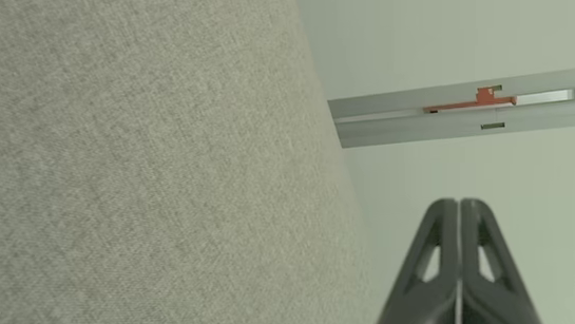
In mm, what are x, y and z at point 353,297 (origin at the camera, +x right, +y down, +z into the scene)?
(52, 108, 415)

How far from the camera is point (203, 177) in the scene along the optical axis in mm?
260

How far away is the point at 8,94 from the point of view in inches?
7.22

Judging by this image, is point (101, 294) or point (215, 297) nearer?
point (101, 294)

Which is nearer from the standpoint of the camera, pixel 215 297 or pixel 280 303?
pixel 215 297

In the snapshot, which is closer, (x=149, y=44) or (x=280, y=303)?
(x=149, y=44)

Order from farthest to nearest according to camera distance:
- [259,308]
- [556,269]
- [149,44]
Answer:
[556,269], [259,308], [149,44]

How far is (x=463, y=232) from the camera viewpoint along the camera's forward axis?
0.09m

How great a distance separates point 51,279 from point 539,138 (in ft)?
2.21

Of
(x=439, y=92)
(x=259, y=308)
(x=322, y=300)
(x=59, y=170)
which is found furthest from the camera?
(x=439, y=92)

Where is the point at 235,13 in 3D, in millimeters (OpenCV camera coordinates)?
(-26, -83, 310)

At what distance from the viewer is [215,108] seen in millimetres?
277

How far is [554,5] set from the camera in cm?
61.6

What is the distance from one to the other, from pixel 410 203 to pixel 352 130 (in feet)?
0.49

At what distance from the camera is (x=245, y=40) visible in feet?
1.03

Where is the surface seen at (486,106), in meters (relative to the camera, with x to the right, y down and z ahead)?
(0.282, -0.084, 0.710)

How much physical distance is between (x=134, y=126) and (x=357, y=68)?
56.2 cm

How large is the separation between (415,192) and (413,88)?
173 mm

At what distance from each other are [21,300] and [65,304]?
0.01 m

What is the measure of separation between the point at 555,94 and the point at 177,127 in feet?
1.97

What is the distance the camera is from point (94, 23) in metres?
0.22

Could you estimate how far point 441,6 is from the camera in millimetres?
669

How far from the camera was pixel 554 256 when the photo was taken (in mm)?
784
